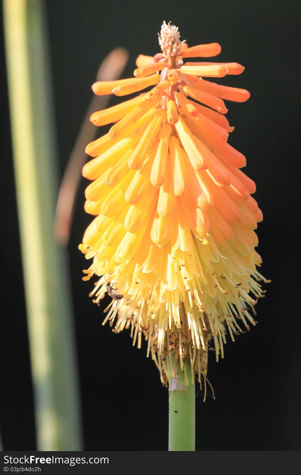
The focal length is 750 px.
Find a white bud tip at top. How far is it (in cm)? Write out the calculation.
Position in the image: (169, 40)
Opposite edges: (164, 20), (172, 55)
Span in the image = √((172 − 164)² + (55 − 20)²) = 36 px
Actual span ≈ 1.2 cm
Distance = focal length × actual span / span in the image = 750 × 1.2 / 36 = 25.0 cm
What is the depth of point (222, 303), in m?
0.266
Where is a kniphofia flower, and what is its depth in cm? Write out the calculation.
Position in the image: (173, 210)
Opposite edges: (165, 24), (187, 378)
Span in the image = √((187 − 165)² + (378 − 24)²) = 355 px
Actual span ≈ 12.4 cm
Distance = focal length × actual span / span in the image = 750 × 12.4 / 355 = 26.2 cm
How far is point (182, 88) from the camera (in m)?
0.261
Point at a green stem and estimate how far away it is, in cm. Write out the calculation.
Position in the image: (181, 415)
Opposite edges: (180, 368), (182, 450)
Span in the image = √((182 − 180)² + (450 − 368)²) = 82 px
Actual span ≈ 2.8 cm
Distance = focal length × actual span / span in the image = 750 × 2.8 / 82 = 25.6 cm
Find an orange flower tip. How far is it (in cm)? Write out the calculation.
Position in the image: (201, 51)
Opposite edges: (180, 53), (221, 48)
Span in the image = √((221 − 180)² + (53 − 48)²) = 41 px
Actual span ≈ 1.5 cm
Distance = focal length × actual span / span in the image = 750 × 1.5 / 41 = 27.4 cm
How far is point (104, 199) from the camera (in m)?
0.268
